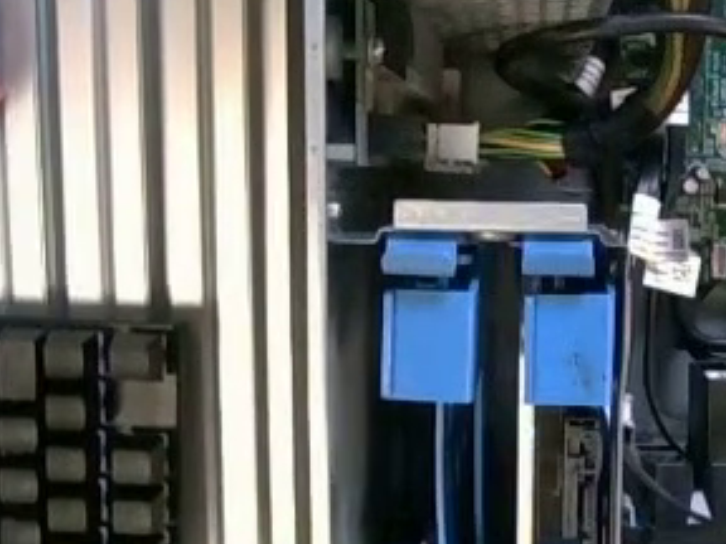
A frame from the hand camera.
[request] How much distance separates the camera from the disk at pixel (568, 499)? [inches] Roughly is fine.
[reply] around 9 inches
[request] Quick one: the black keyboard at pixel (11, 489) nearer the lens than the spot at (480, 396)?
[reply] no
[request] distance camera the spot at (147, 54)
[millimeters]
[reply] around 401 millimeters
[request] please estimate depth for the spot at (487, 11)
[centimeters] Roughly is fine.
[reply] around 27 centimeters
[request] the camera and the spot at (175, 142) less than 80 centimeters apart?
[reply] yes
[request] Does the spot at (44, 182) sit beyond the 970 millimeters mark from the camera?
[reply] no
